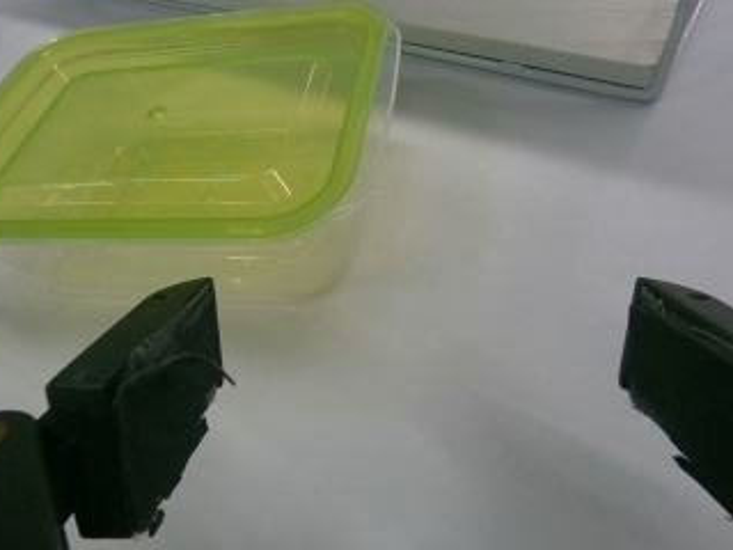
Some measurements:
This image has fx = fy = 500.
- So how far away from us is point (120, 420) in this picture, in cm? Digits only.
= 6.4
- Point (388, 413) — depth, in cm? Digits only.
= 14.6
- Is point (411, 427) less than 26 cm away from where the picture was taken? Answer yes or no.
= Yes.
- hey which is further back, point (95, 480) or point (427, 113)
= point (427, 113)
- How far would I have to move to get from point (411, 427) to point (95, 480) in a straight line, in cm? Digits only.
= 9.2
